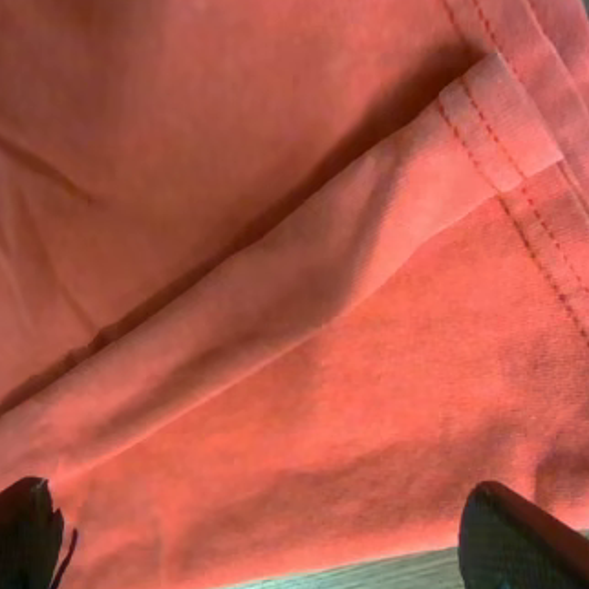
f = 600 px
gap fingertips the T-shirt @ (x=187, y=238) ... 9.6 centimetres
